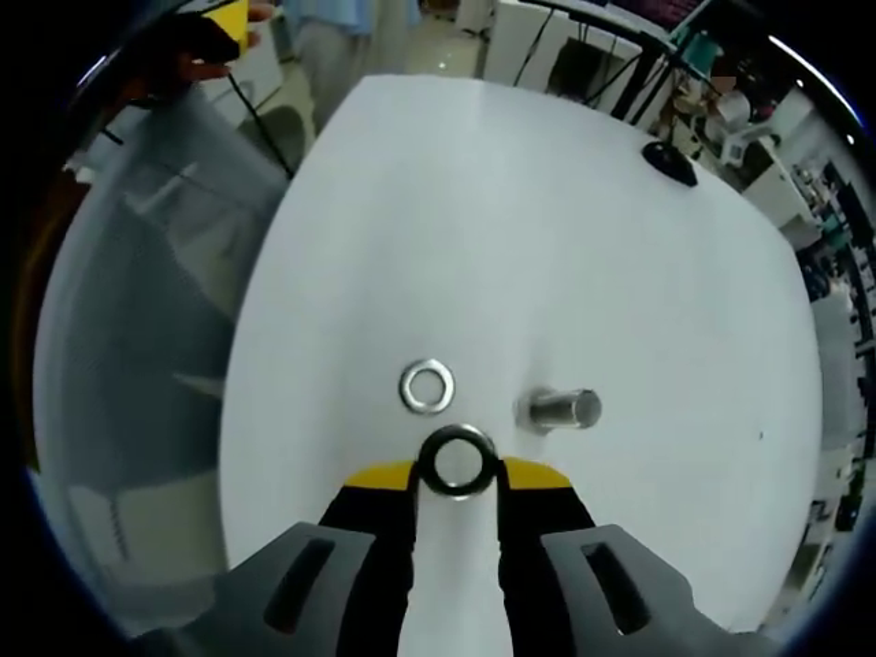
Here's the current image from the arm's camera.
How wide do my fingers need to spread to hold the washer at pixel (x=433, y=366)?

~34 mm.

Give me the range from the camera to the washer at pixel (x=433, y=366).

~184 mm.

